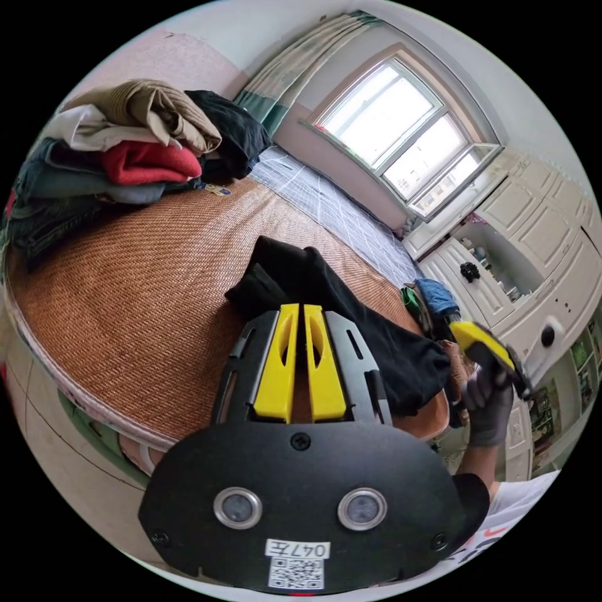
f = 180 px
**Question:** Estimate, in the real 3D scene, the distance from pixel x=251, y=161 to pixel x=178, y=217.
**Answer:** around 0.335 m

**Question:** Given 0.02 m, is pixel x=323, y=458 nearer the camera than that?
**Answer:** no

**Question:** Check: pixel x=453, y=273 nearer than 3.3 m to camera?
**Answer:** yes

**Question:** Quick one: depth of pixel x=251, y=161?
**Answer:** around 0.433 m

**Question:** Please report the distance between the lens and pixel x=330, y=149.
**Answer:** around 1.730 m

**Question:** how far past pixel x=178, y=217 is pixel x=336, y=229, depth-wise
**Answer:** around 0.610 m

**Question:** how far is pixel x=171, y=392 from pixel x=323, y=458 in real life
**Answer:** around 0.195 m

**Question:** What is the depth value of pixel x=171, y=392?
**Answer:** around 0.152 m

